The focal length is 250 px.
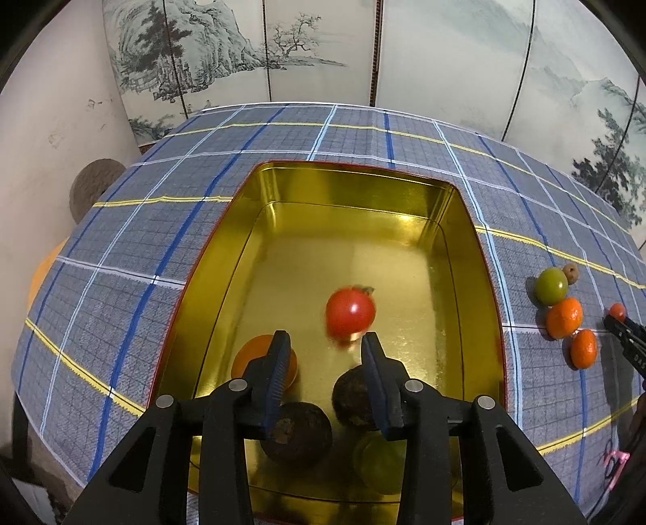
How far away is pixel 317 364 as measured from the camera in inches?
5.92

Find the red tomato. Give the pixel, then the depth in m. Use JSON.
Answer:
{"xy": [350, 311], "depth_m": 0.143}

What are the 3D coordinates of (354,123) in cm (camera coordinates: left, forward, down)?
(-5.4, 37.0, -25.7)

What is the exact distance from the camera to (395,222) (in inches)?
8.73

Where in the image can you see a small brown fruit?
(570, 273)

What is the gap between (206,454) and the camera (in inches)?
1.77

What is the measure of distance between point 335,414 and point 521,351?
0.513ft

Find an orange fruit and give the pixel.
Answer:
[252,355]

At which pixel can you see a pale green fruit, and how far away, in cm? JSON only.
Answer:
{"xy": [380, 460], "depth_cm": 9.1}

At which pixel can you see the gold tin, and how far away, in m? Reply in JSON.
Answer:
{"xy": [347, 190], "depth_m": 0.214}

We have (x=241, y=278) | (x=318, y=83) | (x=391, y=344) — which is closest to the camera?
(x=391, y=344)

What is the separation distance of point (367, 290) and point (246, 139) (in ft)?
1.01

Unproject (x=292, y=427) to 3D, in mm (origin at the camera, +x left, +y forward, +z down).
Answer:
(15, 105, 77)

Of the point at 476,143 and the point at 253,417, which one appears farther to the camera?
the point at 476,143

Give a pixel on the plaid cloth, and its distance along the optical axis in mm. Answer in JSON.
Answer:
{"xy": [162, 226], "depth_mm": 225}

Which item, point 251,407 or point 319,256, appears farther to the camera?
point 319,256

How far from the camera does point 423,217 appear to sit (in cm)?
22.3

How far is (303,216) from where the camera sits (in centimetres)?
22.3

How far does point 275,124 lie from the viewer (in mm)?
366

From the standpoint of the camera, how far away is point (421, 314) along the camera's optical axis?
0.17 meters

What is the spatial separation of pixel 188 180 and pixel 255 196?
0.15 m

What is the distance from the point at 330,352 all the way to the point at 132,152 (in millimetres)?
1823

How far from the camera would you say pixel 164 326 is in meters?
0.16
